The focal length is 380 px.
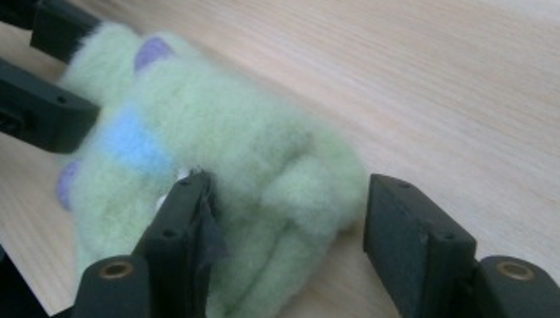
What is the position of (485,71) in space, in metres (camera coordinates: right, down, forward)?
(0.070, -0.030, 0.135)

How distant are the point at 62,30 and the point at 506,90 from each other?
17.0 centimetres

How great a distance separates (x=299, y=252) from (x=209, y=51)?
0.115 m

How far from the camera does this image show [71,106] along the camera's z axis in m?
0.121

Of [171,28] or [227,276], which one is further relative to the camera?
[171,28]

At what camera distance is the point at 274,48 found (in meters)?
0.163

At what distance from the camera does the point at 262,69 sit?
6.32 inches

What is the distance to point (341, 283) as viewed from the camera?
11.9 cm

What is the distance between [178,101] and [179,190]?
24 millimetres

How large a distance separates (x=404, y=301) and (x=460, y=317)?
0.034 ft

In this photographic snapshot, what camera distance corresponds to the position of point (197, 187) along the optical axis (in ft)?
0.263

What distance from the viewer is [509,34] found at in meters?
0.138

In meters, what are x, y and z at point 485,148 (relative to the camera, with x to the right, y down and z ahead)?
(0.065, -0.003, 0.125)

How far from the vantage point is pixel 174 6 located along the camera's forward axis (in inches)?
7.49

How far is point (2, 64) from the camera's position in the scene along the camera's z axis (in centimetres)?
11.7

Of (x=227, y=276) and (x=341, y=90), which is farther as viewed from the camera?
(x=341, y=90)

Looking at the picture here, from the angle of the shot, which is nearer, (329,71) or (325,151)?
(325,151)

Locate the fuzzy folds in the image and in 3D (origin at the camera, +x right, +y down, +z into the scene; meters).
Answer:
[253, 185], at (-0.006, 0.006, 0.084)
